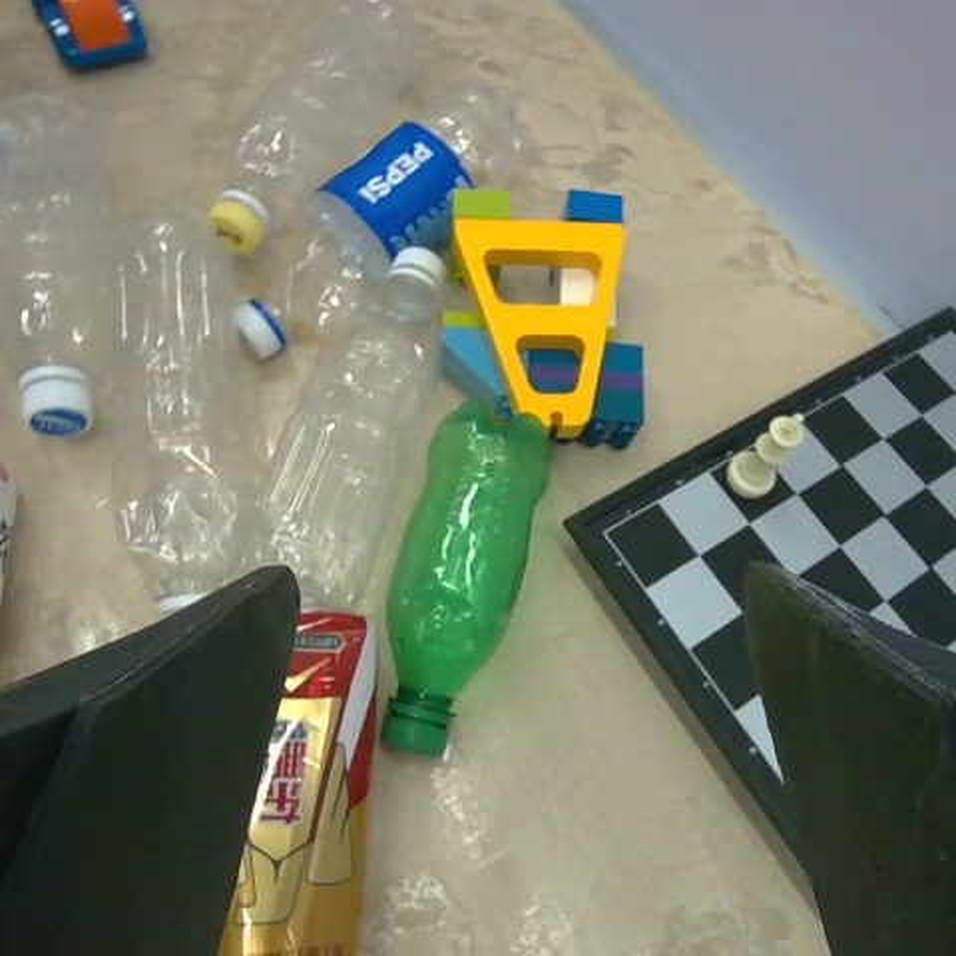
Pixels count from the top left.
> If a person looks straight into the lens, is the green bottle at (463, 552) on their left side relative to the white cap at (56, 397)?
yes
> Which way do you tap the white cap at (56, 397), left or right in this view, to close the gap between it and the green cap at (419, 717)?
right
